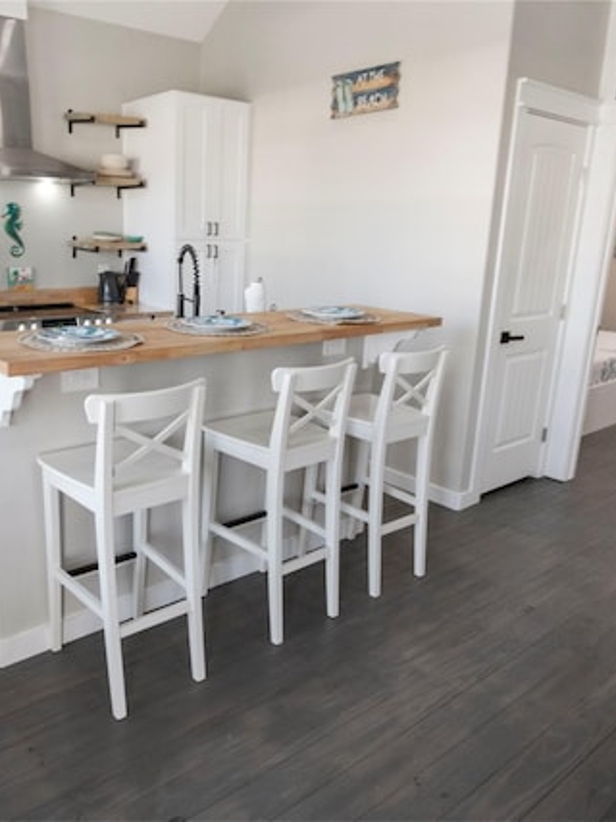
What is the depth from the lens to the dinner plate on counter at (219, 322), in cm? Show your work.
Opposite edges: (177, 324), (251, 324)
Actual size across the view ≈ 28.5 cm
Size in the image = 251 - 177 = 74 px
Focal length ≈ 670 px
Distance = focal length × actual size / size in the image = 670 × 28.5 / 74 = 258.0 cm
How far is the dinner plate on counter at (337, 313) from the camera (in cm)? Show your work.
Opposite edges: (302, 313), (365, 313)
Actual size across the view ≈ 28.0 cm
Size in the image = 365 - 302 = 63 px
Distance = focal length × actual size / size in the image = 670 × 28.0 / 63 = 297.8 cm
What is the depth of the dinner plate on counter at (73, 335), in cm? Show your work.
Opposite edges: (36, 335), (121, 335)
Actual size across the view ≈ 28.3 cm
Size in the image = 121 - 36 = 85 px
Distance = focal length × actual size / size in the image = 670 × 28.3 / 85 = 223.1 cm
